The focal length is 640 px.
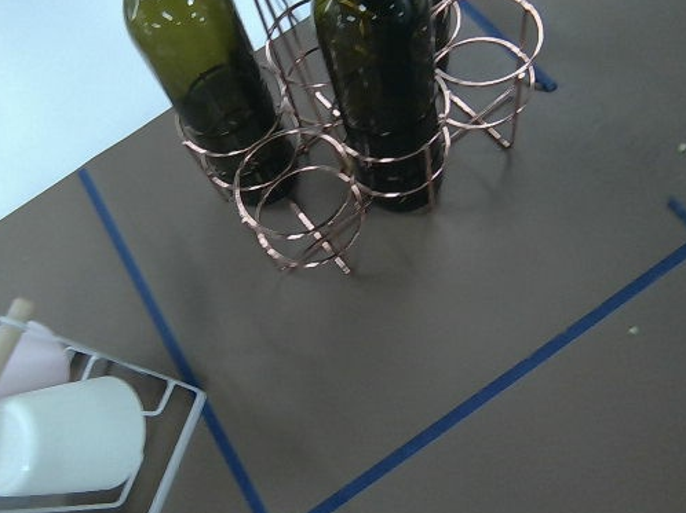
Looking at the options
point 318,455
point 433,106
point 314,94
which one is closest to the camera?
point 433,106

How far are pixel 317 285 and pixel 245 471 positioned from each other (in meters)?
0.16

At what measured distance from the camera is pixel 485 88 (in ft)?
1.92

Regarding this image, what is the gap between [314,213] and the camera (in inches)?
22.22

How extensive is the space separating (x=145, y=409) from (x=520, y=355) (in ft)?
0.99

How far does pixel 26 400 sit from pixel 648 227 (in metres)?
0.47

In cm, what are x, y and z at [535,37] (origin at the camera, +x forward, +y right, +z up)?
(59.6, 17.8, 20.3)

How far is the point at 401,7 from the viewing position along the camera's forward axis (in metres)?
0.36

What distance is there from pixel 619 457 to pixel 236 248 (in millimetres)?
341

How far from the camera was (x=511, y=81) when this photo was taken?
58.6 centimetres

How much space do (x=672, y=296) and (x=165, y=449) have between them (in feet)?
1.35

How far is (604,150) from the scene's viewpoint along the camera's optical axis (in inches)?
21.56

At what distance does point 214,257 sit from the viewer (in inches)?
22.18

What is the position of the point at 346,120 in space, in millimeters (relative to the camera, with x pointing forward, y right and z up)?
(452, 2, 97)

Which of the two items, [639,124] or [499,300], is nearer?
[499,300]

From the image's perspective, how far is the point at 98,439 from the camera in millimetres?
403

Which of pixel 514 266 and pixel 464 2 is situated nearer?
pixel 514 266

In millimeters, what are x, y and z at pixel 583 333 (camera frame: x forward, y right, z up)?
(499, 183, -59)

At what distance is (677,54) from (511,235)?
226mm

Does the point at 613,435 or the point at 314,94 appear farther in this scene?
the point at 314,94

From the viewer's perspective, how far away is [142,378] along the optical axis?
53.3 centimetres

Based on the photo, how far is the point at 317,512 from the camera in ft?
1.58

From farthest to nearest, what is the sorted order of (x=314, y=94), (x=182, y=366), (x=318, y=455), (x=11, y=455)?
(x=314, y=94), (x=182, y=366), (x=318, y=455), (x=11, y=455)
